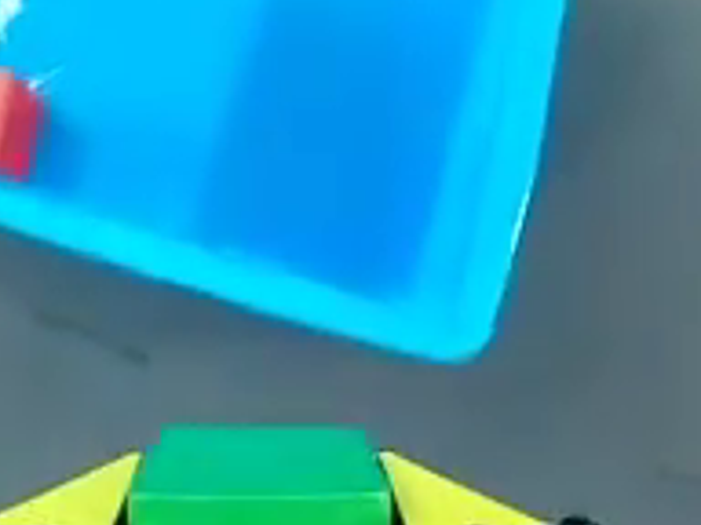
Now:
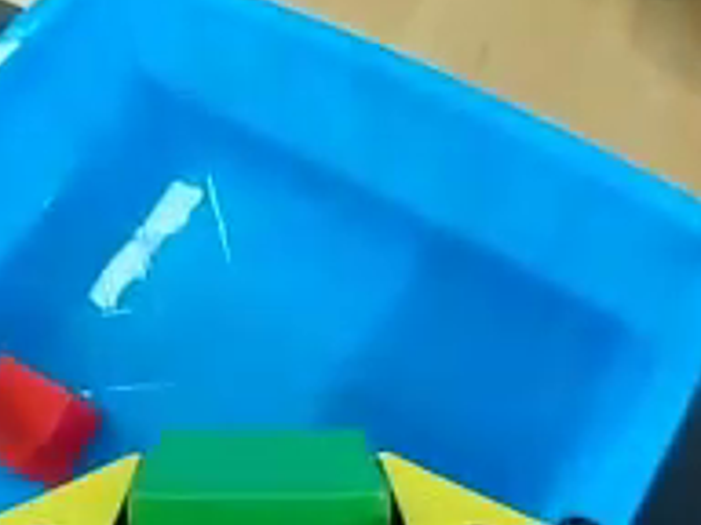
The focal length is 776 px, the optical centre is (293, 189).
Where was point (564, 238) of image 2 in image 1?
out of view
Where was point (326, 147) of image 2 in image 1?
out of view
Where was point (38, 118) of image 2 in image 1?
out of view
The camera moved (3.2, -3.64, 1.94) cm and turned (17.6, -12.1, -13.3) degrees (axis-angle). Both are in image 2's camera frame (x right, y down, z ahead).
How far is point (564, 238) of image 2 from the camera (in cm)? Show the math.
Same point in image 1: out of view, so can't triangulate
Depth ~ 22.1 cm
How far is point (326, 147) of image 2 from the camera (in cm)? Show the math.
Same point in image 1: out of view, so can't triangulate
Depth ~ 26.2 cm
